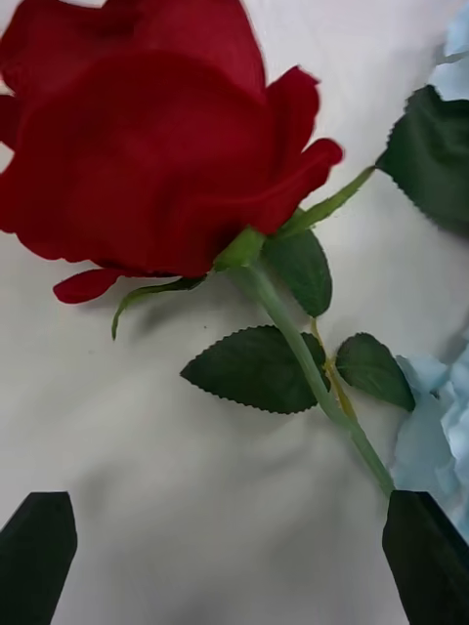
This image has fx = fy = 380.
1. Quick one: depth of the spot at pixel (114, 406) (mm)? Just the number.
131
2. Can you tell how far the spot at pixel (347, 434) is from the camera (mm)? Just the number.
170
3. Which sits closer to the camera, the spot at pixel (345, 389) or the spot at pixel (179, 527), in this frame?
spot at pixel (179, 527)
